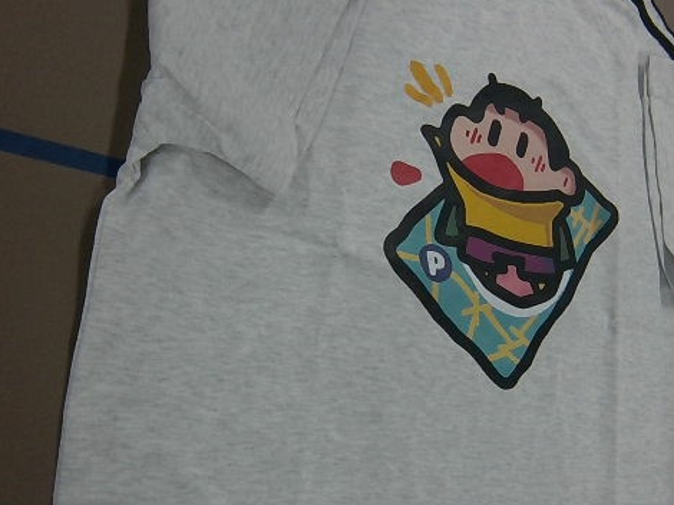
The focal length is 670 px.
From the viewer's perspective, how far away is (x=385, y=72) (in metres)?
0.426

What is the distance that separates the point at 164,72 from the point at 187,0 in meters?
0.047

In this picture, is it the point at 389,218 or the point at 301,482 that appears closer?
the point at 301,482

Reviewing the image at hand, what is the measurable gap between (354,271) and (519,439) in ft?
0.540

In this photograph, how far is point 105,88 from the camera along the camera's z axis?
1.108 feet

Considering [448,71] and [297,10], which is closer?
[297,10]

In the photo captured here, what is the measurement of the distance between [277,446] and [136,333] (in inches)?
3.72

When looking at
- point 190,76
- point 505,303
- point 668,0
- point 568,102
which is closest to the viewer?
point 190,76

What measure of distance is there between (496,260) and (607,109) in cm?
18.4

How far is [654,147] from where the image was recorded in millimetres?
556

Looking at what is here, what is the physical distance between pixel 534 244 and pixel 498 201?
0.142ft

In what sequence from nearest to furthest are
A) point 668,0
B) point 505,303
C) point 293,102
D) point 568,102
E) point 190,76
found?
1. point 190,76
2. point 293,102
3. point 505,303
4. point 568,102
5. point 668,0

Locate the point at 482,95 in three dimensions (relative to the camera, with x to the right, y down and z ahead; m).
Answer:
(0.102, -0.110, 0.464)

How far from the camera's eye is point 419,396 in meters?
0.402

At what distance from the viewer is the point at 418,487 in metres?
0.391

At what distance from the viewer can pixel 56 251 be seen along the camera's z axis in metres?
0.314

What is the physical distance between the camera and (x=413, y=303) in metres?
0.411

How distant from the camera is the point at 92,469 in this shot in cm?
30.6

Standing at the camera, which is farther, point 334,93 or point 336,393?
point 334,93

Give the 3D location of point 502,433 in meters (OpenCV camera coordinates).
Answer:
(0.108, 0.119, 0.430)

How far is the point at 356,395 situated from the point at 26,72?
0.235 m

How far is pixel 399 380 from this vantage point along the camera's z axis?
15.60 inches

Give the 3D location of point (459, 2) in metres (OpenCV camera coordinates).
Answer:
(0.086, -0.175, 0.468)
